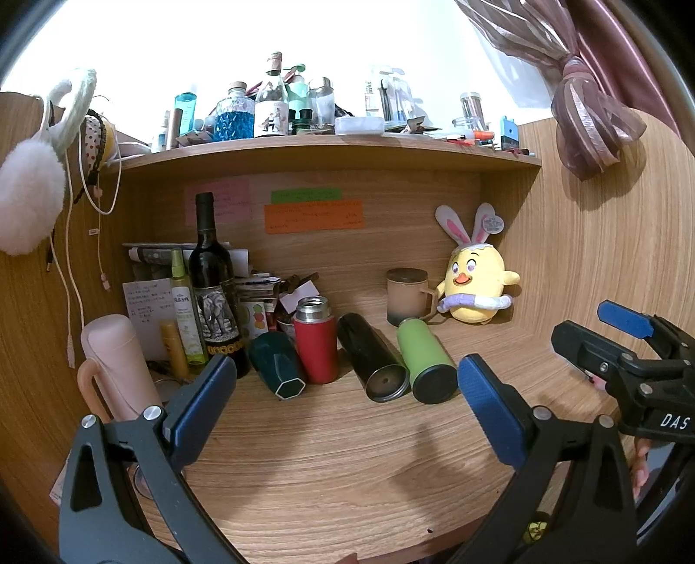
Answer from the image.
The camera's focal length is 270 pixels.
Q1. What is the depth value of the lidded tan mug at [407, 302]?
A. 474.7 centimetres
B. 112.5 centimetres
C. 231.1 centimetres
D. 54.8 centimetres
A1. D. 54.8 centimetres

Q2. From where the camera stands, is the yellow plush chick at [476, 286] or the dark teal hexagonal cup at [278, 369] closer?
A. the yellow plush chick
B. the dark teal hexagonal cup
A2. B. the dark teal hexagonal cup

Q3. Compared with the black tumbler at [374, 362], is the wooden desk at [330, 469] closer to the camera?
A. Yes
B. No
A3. A. Yes

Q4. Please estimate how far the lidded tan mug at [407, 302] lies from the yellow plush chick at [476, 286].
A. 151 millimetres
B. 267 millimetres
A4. A. 151 millimetres

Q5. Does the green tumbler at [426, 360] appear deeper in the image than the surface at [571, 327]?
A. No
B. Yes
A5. B. Yes

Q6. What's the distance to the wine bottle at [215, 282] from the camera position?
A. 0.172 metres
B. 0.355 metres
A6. B. 0.355 metres

